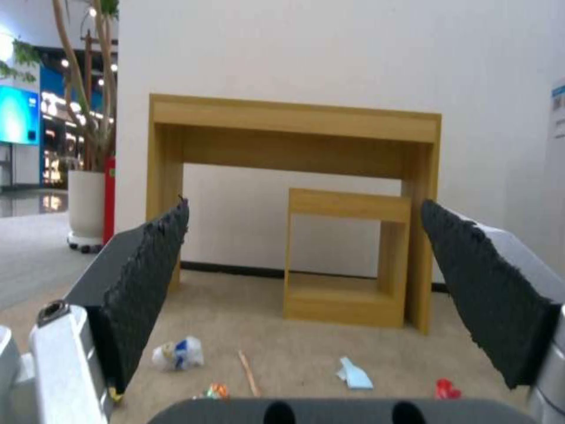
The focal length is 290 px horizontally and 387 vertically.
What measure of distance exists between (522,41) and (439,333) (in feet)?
5.092

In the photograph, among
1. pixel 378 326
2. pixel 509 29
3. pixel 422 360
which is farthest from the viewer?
pixel 509 29

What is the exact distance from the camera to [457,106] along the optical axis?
1.833 m

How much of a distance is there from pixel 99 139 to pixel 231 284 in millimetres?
1413

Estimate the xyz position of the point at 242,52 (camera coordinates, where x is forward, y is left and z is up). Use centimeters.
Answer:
(184.5, 26.2, 76.8)

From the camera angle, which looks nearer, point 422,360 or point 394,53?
point 422,360

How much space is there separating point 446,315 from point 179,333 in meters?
1.317

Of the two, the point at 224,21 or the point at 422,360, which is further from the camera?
the point at 224,21

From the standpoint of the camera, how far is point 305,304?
1.301 m

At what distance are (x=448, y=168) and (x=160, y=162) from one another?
1.725 meters

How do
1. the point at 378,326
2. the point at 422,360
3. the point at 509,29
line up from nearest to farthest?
1. the point at 422,360
2. the point at 378,326
3. the point at 509,29

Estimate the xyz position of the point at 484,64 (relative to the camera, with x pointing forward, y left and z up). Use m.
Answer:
(1.817, -1.287, 0.704)

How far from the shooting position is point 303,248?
6.165 feet

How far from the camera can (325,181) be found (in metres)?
1.879

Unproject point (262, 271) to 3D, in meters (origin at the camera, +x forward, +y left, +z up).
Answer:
(1.881, 0.139, -0.295)

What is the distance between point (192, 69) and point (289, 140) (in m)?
0.805

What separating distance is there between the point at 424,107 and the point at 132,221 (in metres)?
1.987

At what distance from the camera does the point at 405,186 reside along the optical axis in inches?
59.50

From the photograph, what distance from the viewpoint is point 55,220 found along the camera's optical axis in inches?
130.59

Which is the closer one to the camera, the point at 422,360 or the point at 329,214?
the point at 422,360

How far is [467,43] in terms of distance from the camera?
181.4 cm

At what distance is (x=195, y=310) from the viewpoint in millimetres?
1329

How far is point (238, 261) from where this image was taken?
6.185 feet
